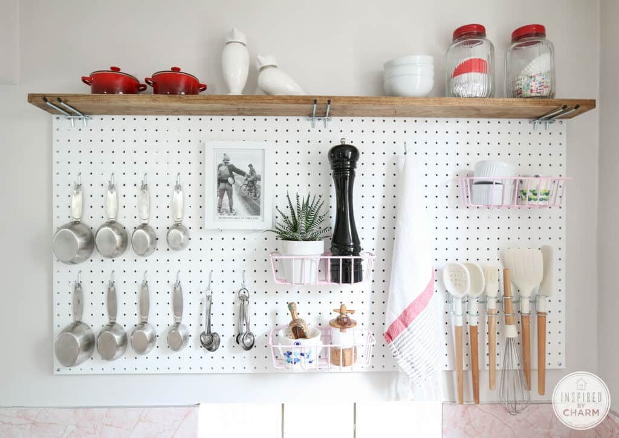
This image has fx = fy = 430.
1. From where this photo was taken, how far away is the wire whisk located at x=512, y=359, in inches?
Approximately 40.4 inches.
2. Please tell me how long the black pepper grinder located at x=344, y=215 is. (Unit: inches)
12.5 inches.
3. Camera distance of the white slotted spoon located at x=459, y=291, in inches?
Around 39.9 inches.
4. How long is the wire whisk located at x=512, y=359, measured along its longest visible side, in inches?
It's about 13.6 inches long.
